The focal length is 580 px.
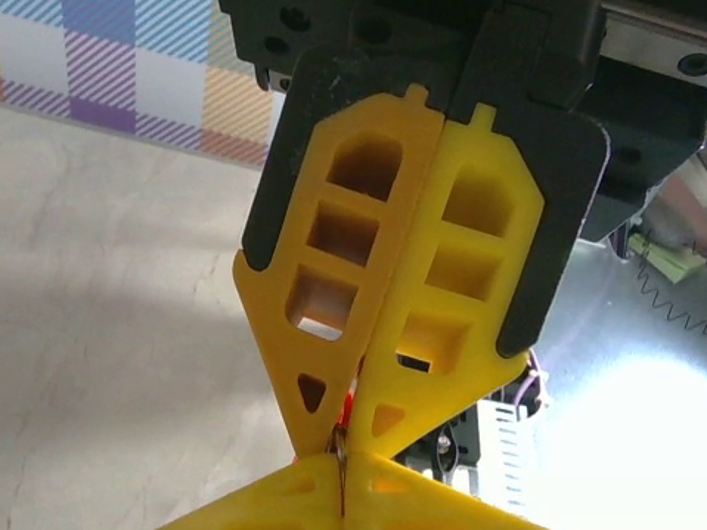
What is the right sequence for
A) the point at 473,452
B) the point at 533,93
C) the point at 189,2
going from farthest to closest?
the point at 189,2
the point at 473,452
the point at 533,93

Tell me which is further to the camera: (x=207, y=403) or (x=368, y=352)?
(x=207, y=403)

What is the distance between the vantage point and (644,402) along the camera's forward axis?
0.578 metres

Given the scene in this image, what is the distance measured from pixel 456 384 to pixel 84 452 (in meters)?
0.392

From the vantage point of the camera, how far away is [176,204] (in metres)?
0.621

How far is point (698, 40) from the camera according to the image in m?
0.103

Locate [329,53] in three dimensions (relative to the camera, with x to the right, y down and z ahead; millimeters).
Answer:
(-4, -35, 96)

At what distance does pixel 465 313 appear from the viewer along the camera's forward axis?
9.4cm

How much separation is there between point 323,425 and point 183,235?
1.724ft

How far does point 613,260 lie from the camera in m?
0.738

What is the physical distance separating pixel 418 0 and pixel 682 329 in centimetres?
68.3

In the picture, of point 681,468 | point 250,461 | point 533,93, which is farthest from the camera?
point 681,468

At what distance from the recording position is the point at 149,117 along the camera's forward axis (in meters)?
0.758

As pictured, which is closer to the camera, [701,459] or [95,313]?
[95,313]

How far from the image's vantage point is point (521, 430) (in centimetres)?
51.7

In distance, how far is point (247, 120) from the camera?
0.750m

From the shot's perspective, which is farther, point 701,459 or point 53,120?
point 53,120

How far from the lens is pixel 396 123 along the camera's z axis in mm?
94

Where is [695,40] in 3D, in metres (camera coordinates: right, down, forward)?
(0.060, -0.039, 0.103)

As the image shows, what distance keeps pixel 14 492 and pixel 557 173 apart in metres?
0.417

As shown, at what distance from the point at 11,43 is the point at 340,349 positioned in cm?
79.8

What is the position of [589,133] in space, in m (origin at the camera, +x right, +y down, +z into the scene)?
(0.037, -0.021, 0.093)

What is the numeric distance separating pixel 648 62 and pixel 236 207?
1.853ft
